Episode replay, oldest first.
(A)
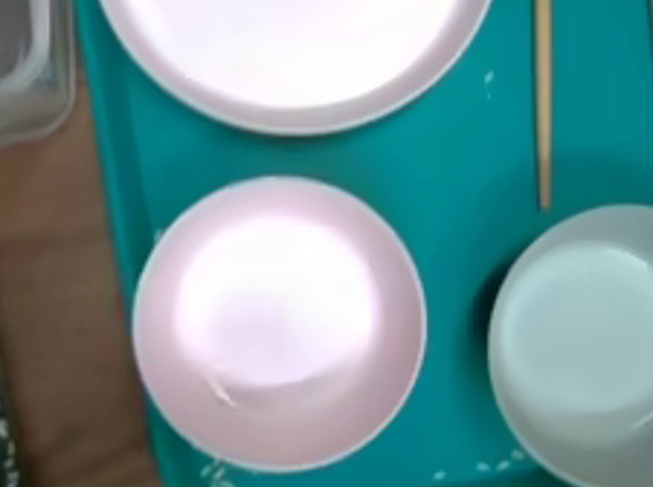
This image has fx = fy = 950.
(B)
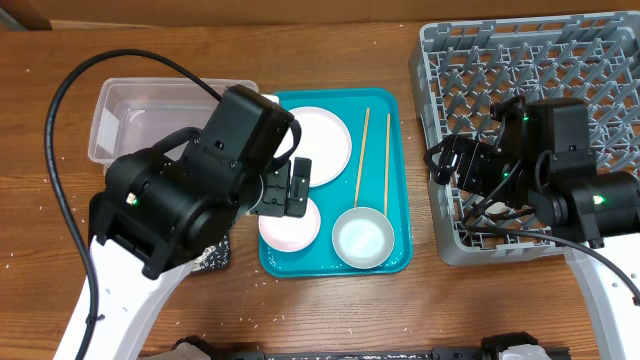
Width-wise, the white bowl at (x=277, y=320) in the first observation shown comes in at 5.0in.
